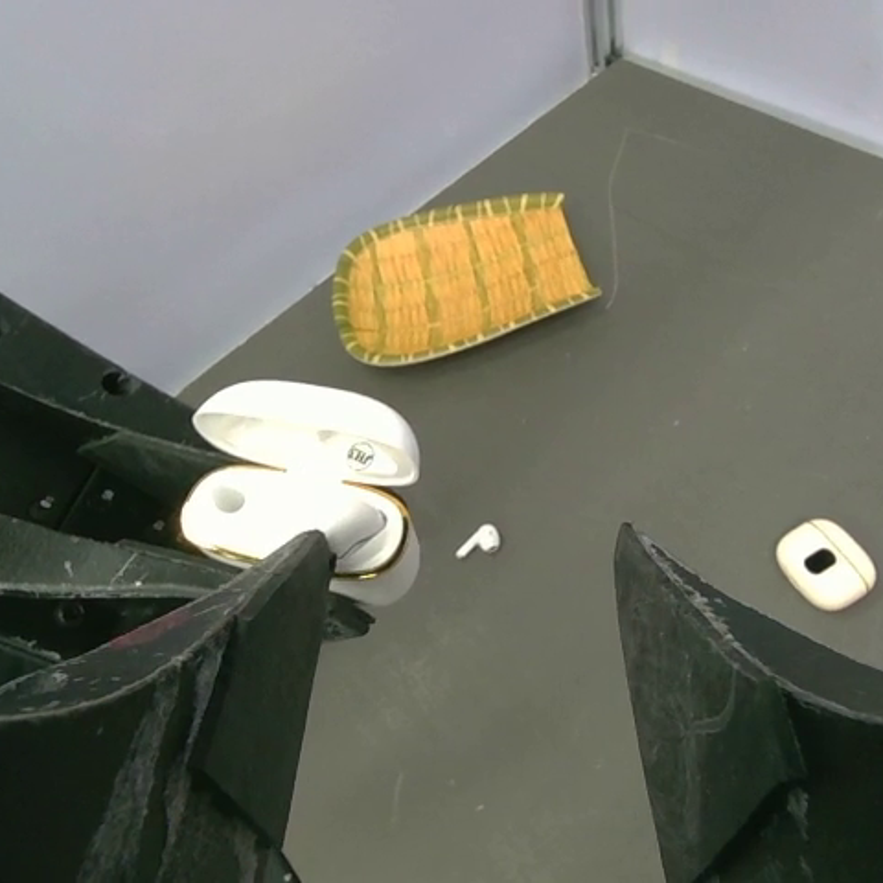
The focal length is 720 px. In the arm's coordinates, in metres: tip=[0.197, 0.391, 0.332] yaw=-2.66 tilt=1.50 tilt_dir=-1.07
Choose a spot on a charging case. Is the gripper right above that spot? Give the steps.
Charging case: pixel (326, 451)
Spot straight below the gripper: (586, 806)
Gap right in the image ~ -0.034 m
Gap up in the image ~ 0.026 m
Image right, in the arm's axes = (cos(yaw), sin(yaw)) = (cos(-2.66), sin(-2.66)) = (-0.886, -0.463)
Image up, in the arm's axes = (-sin(yaw), cos(yaw)) = (0.463, -0.886)
Move = gap right * image right + gap up * image up = -0.034 * (-0.886, -0.463) + 0.026 * (0.463, -0.886) = (0.042, -0.007) m
New position = tip + move = (0.197, 0.391) + (0.042, -0.007) = (0.239, 0.384) m
Length of the move = sqrt(0.042**2 + (-0.007)**2) = 0.043 m
Lined up (within 0.02 m)? 0.043 >= 0.02, so no
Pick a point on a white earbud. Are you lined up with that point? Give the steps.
White earbud: pixel (484, 538)
Spot straight below the gripper: (586, 806)
Gap right in the image ~ -0.055 m
Gap up in the image ~ 0.166 m
Image right, in the arm's axes = (cos(yaw), sin(yaw)) = (cos(-2.66), sin(-2.66)) = (-0.886, -0.463)
Image up, in the arm's axes = (-sin(yaw), cos(yaw)) = (0.463, -0.886)
Move = gap right * image right + gap up * image up = -0.055 * (-0.886, -0.463) + 0.166 * (0.463, -0.886) = (0.126, -0.122) m
New position = tip + move = (0.197, 0.391) + (0.126, -0.122) = (0.323, 0.269) m
Length of the move = sqrt(0.126**2 + (-0.122)**2) = 0.175 m
Lined up (within 0.02 m)? 0.175 >= 0.02, so no
